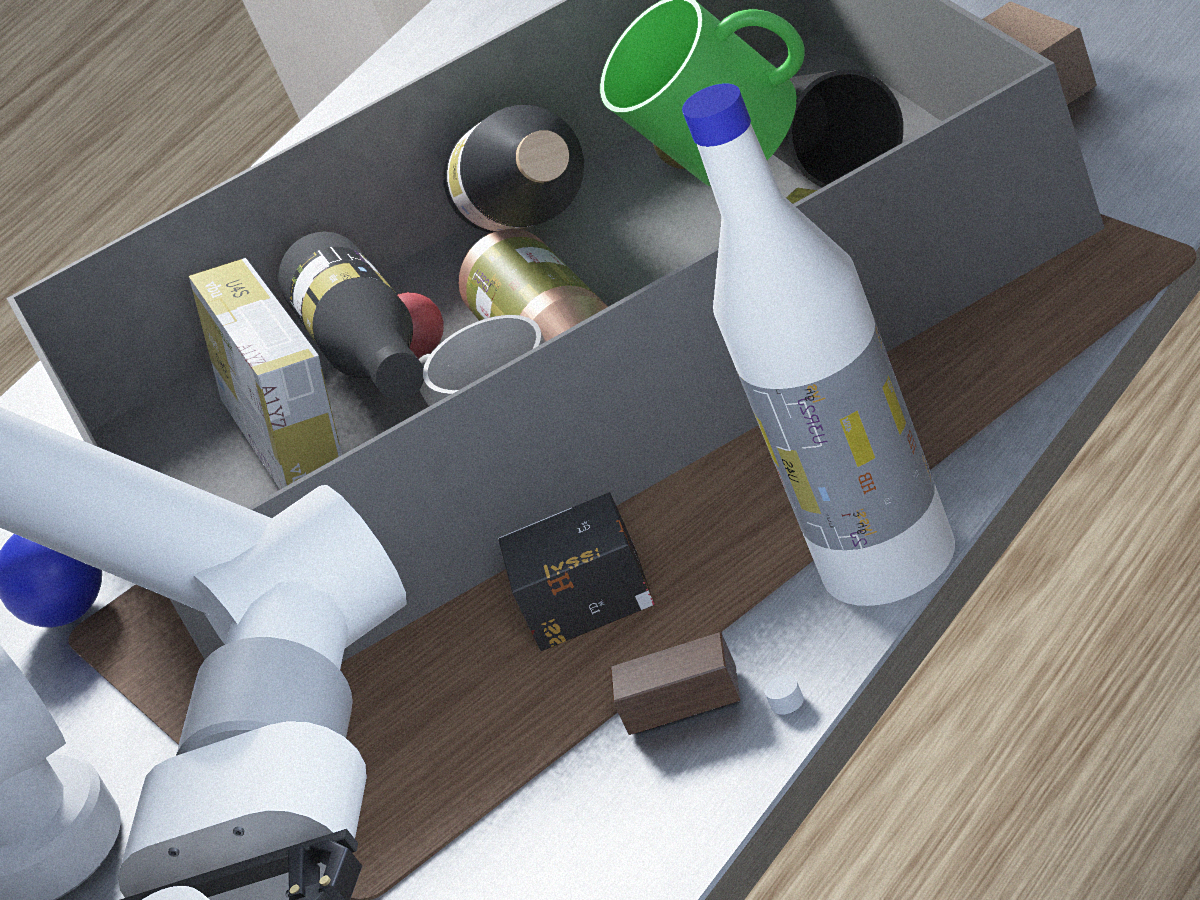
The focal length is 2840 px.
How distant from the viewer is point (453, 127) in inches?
78.09

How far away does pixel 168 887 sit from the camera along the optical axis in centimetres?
126.6

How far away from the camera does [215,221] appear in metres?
1.945

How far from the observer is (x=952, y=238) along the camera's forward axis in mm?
1696

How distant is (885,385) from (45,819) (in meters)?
0.525

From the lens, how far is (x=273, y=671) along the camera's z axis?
4.284 ft

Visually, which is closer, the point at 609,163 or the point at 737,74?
the point at 737,74

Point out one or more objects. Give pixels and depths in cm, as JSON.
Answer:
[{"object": "cap", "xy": [784, 694], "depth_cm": 148.1}, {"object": "ball", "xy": [45, 584], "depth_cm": 175.4}]

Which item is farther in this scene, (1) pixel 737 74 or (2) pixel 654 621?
(1) pixel 737 74

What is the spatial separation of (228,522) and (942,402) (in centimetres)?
46.8

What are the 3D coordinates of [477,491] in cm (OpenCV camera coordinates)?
(-7.1, 2.4, 164.5)

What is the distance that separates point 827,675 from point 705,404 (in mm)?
239

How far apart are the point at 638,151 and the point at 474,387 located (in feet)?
1.474

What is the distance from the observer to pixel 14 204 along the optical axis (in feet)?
15.242

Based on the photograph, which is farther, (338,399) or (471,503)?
(338,399)

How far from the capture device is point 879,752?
2.861m

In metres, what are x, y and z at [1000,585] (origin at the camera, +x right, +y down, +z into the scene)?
(0.422, 0.143, 3.000)

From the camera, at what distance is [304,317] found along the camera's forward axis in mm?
1827
